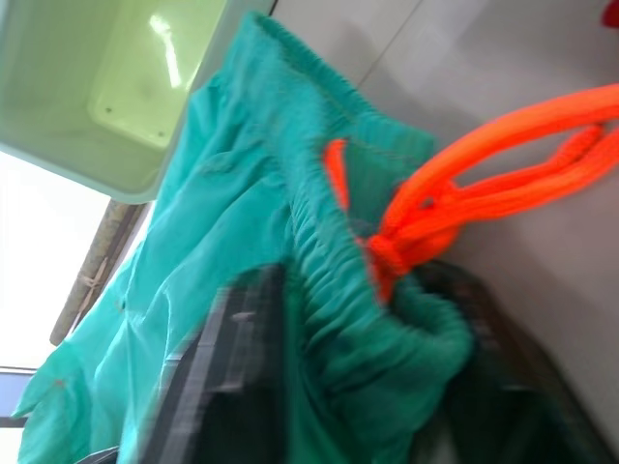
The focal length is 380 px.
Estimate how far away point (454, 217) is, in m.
0.072
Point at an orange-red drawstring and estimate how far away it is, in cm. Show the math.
Position in the image: (428, 210)
Opposite edges: (467, 134), (512, 213)
Span in pixels = sqrt((512 - 467)^2 + (213 - 134)^2) = 91 px
True span: about 1.7 cm
Distance = focal length * true span / span in pixels = 380 * 1.7 / 91 = 7.1 cm
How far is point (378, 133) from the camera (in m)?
0.096
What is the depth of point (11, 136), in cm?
28.0
